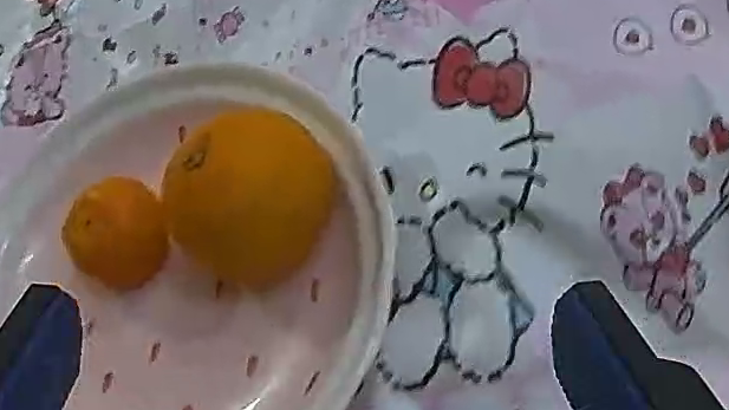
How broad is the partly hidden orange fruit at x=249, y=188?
5.9 cm
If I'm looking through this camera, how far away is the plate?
25.4 cm
